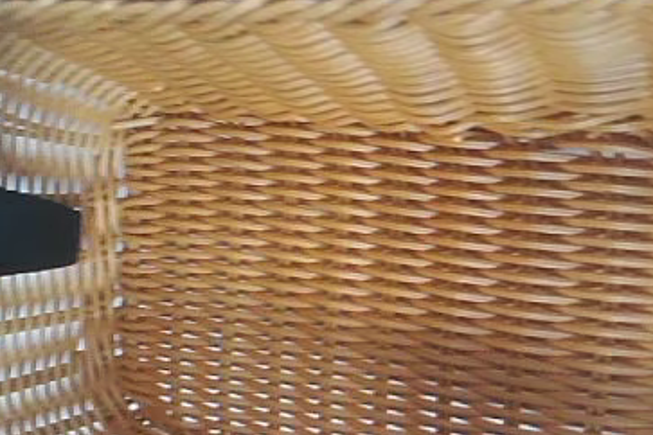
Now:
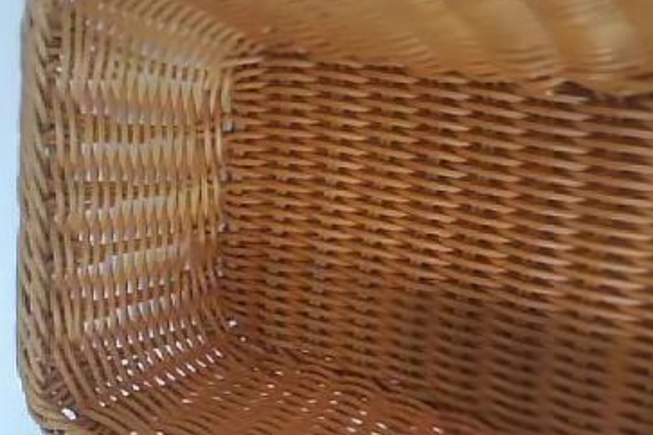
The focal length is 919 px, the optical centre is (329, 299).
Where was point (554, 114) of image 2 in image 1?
[465, 161]
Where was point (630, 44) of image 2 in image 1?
[537, 78]
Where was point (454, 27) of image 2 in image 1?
[354, 68]
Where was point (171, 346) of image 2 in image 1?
out of view
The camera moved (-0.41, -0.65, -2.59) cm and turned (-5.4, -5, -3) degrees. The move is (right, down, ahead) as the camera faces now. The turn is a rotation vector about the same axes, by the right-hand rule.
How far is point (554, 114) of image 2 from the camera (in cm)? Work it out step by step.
Match in image 1: (465, 161)
Lens distortion: small
Without the rotation = (465, 161) rotated by (5.4, 5, 3) degrees = (561, 77)
Parallax in y = 77 − 114 = -37 px
Pixels from centre = 77 − 299 = -222 px
Depth = (focal length × move down − pixels from centre × move ahead) / parallax = (919 × (-0.65) − (-222) × (-2.59)) / (-37) = (-597.35 − 574.98) / (-37) = -1172.33 / (-37) = 31.7 cm
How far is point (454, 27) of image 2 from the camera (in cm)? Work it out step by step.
Match in image 1: (354, 68)
Lens distortion: small
Without the rotation = (354, 68) rotated by (5.4, 5, 3) degrees = (451, -25)
Parallax in y = -25 − 27 = -52 px
Pixels from centre = -25 − 299 = -324 px
Depth = (focal length × move down − pixels from centre × move ahead) / parallax = (919 × (-0.65) − (-324) × (-2.59)) / (-52) = (-597.35 − 839.16) / (-52) = -1436.51 / (-52) = 27.6 cm
